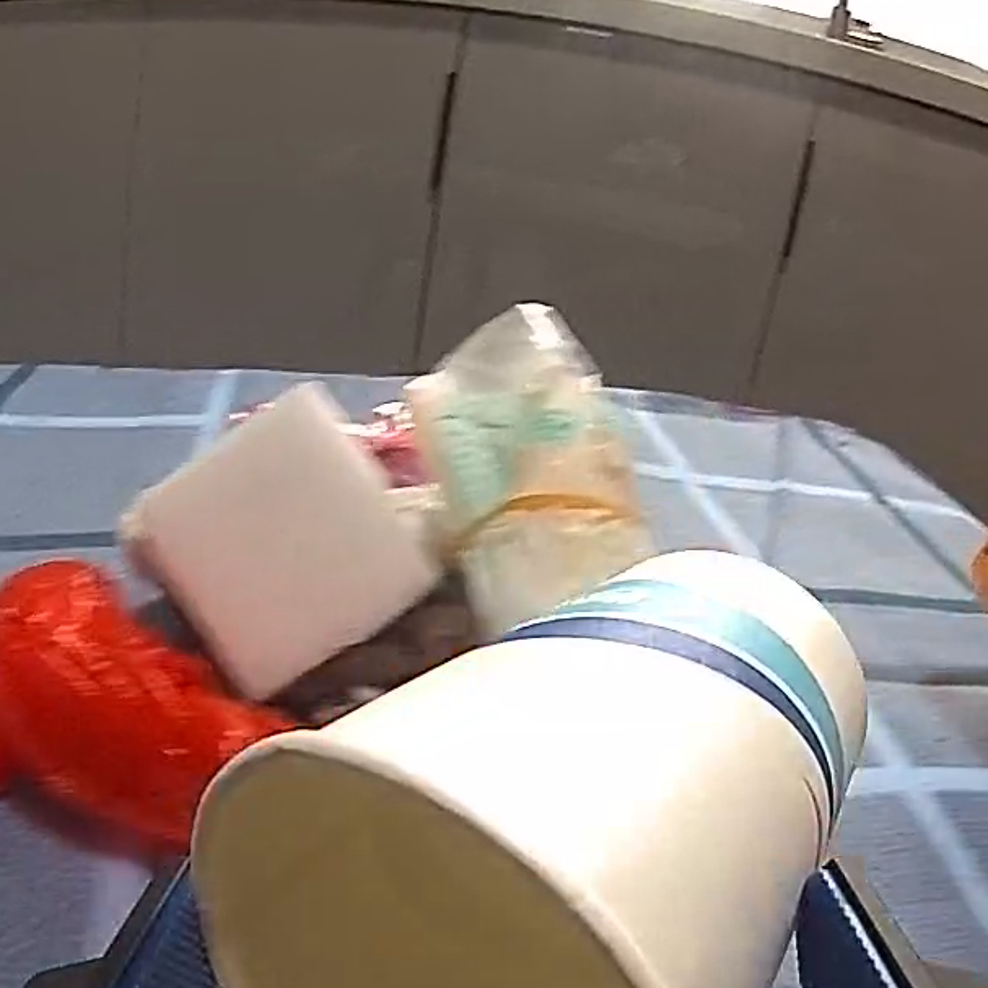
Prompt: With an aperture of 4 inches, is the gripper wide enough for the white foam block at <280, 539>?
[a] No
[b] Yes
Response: b

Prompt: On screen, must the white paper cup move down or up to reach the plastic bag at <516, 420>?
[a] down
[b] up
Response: b

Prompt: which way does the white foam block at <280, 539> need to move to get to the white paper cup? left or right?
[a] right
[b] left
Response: a

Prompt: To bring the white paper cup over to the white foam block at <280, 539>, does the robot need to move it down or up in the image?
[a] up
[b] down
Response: a

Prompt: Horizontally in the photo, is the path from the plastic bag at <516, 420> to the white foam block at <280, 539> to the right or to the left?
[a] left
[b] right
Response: a

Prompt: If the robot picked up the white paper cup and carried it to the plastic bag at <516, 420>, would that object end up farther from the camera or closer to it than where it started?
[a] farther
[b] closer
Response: a

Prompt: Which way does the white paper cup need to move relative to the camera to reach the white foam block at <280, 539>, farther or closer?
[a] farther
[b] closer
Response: a

